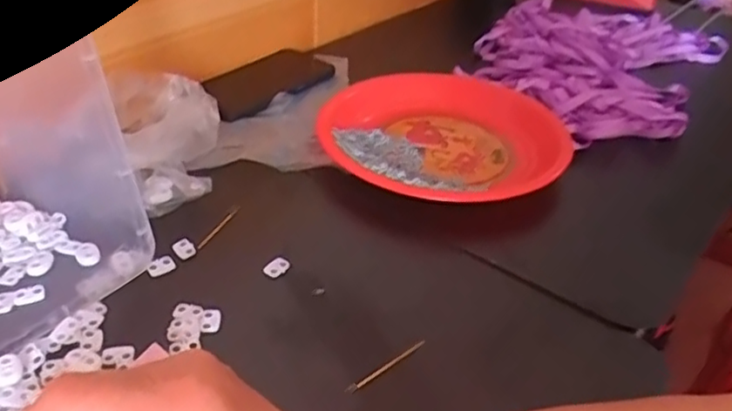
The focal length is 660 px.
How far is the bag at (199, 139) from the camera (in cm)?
60.9
